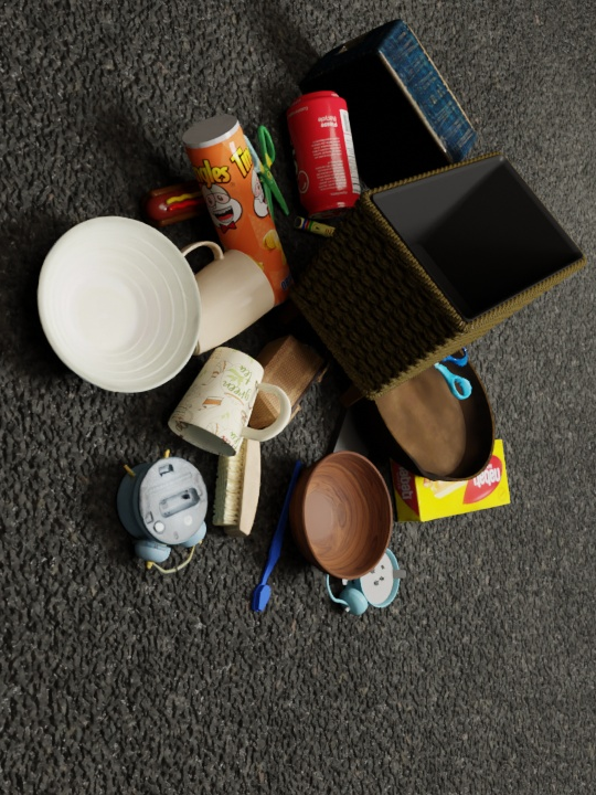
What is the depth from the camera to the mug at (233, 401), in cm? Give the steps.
Edges: (257, 361), (200, 449)
Actual size across the view ~ 11.1 cm
Size in the image = sqrt((257 - 200)**2 + (449 - 361)**2) = 105 px
Focal length ~ 1010 px
Distance = focal length * actual size / size in the image = 1010 * 11.1 / 105 = 106.8 cm
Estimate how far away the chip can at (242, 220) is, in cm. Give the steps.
Edges: (211, 118), (278, 304)
Actual size across the view ~ 21.7 cm
Size in the image = sqrt((278 - 211)**2 + (304 - 118)**2) = 198 px
Distance = focal length * actual size / size in the image = 1010 * 21.7 / 198 = 110.7 cm
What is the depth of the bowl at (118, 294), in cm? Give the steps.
Edges: (116, 216), (116, 392)
Actual size across the view ~ 17.8 cm
Size in the image = 392 - 216 = 176 px
Distance = focal length * actual size / size in the image = 1010 * 17.8 / 176 = 102.1 cm
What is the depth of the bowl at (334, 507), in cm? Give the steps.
Edges: (343, 451), (343, 579)
Actual size across the view ~ 15.1 cm
Size in the image = 579 - 451 = 128 px
Distance = focal length * actual size / size in the image = 1010 * 15.1 / 128 = 119.1 cm
